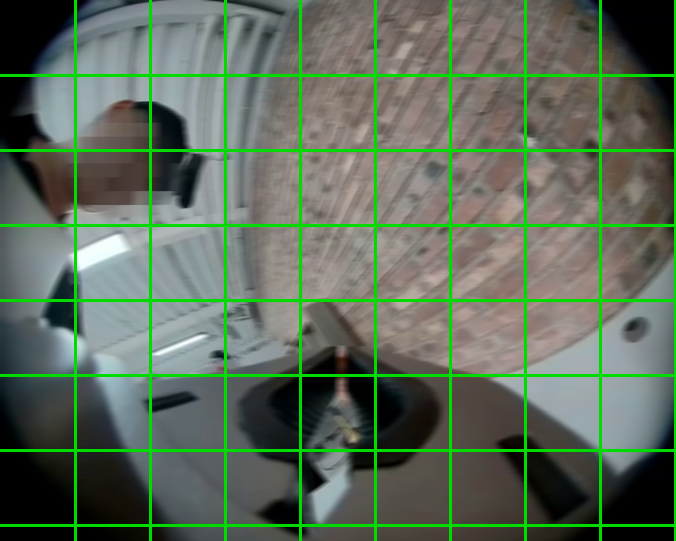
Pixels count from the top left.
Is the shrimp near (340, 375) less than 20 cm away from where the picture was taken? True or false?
True.
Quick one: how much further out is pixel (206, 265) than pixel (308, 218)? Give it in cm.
Approximately 126.1 cm.
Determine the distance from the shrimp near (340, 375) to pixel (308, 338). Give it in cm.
Approximately 86.2 cm.
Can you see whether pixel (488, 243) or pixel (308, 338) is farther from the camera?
Pixel (308, 338).
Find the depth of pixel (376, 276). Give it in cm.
Approximately 52.2 cm.
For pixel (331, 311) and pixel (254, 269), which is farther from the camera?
Pixel (254, 269).
